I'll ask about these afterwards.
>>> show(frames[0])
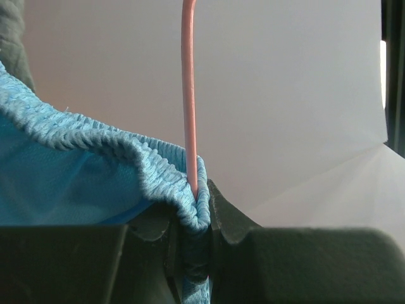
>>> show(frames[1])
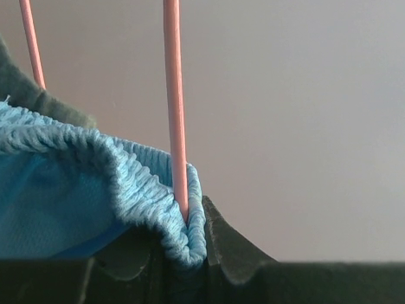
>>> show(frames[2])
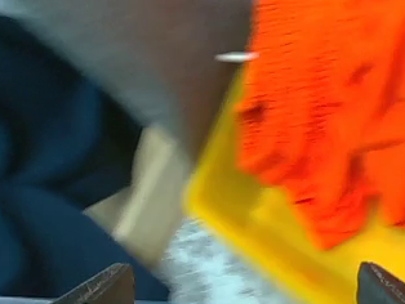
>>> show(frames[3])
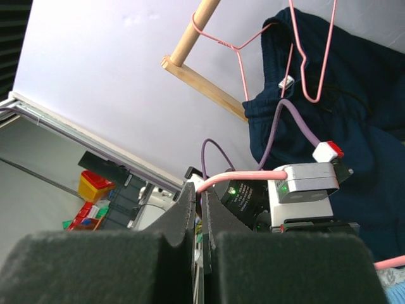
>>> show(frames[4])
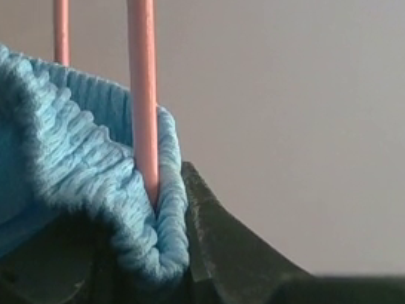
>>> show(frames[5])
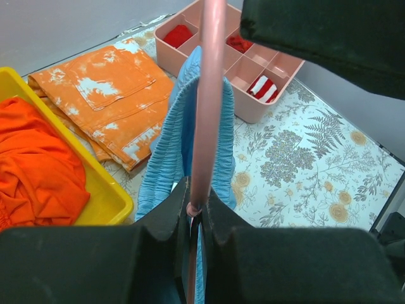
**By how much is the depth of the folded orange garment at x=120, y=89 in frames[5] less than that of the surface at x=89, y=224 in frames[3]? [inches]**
91.3

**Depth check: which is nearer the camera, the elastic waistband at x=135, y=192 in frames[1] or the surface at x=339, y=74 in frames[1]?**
elastic waistband at x=135, y=192 in frames[1]

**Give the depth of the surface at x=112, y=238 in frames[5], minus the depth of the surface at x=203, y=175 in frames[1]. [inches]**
-22.5

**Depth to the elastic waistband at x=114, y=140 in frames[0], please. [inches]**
4.9

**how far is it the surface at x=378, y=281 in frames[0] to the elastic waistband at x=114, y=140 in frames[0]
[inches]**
4.5

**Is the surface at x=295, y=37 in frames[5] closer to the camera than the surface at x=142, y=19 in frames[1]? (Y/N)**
Y.

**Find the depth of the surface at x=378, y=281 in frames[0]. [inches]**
1.2

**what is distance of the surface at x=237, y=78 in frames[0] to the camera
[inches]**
24.0

